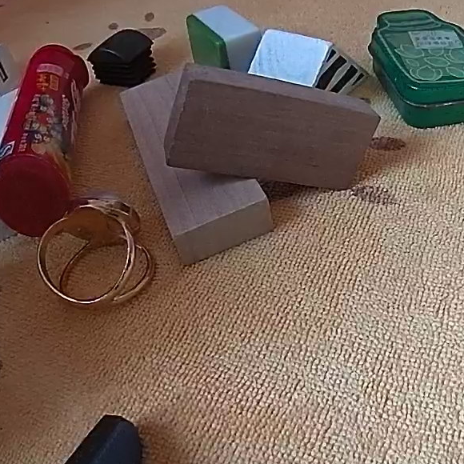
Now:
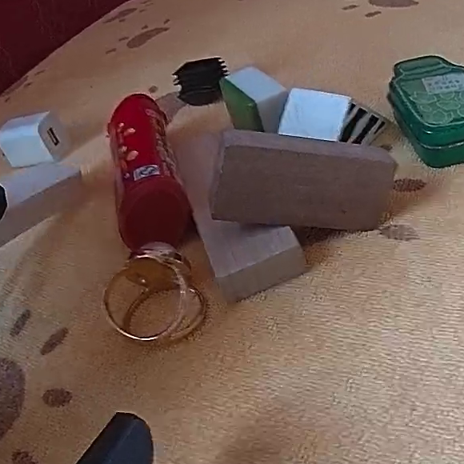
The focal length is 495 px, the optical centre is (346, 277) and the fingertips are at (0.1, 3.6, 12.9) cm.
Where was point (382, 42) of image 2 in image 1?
out of view
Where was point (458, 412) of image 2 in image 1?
[438, 404]
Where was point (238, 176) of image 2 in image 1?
[200, 116]
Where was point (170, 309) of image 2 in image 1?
[114, 268]
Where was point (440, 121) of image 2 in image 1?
[427, 77]
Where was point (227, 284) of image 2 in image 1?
[184, 242]
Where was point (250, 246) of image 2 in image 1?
[209, 199]
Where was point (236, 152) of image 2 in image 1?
[201, 88]
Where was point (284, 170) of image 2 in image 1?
[253, 114]
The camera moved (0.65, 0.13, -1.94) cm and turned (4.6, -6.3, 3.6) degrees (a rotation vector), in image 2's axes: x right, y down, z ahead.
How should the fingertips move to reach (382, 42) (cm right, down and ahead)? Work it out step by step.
Same point in image 1: out of view, so can't triangulate
Depth by eye: about 28.6 cm
Right of the camera: about 2.2 cm
Down from the camera: about -14.8 cm
From the fingertips = (right, down, depth) - fingertips = (2.2, -14.8, 28.6) - (0.1, 3.6, 12.9) = (2.1, -18.4, 15.7) cm
Would the fingertips close on that exact spot? no
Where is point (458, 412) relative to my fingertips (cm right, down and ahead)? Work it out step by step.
Same point in image 1: (438, 404)
Lens distortion: small
With the camera's turn undone = (438, 404) rotated by (-4.6, 6.3, -3.6) degrees = (508, 443)
Disparity in x = 508 - 458 = 50 px
Pixels from centre = 508 - 346 = 162 px
Depth = (focal length * move right - pixels from centre * move ahead) / disparity = (495 * 0.65 - 162 * (-1.94)) / 50 = (321.75 - (-314.28)) / 50 = 636.03 / 50 = 12.7 cm
Right of the camera: about 3.0 cm
Down from the camera: about 3.6 cm
From the fingertips = (right, down, depth) - fingertips = (3.0, 3.6, 12.7) - (0.1, 3.6, 12.9) = (2.9, 0.0, -0.2) cm
Would the fingertips close on that exact spot? maybe
